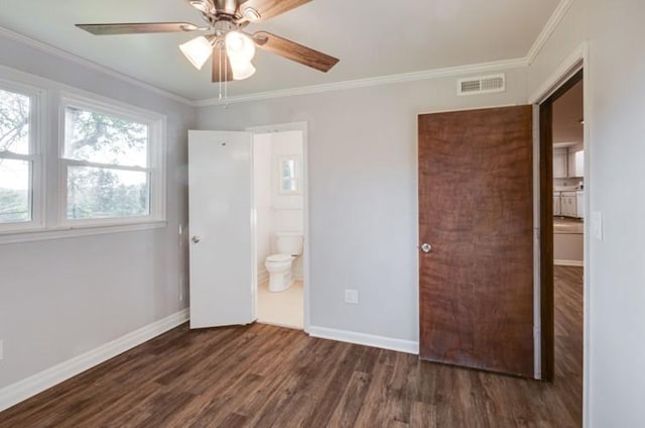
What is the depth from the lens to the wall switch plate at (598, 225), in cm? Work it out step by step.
Opposite edges: (597, 211), (598, 240)
Actual size across the view ≈ 12.9 cm
Apparent size = √((598 − 597)² + (240 − 211)²) = 29 px
Focal length ≈ 320 px
Distance = focal length × actual size ÷ apparent size = 320 × 12.9 ÷ 29 = 142.3 cm
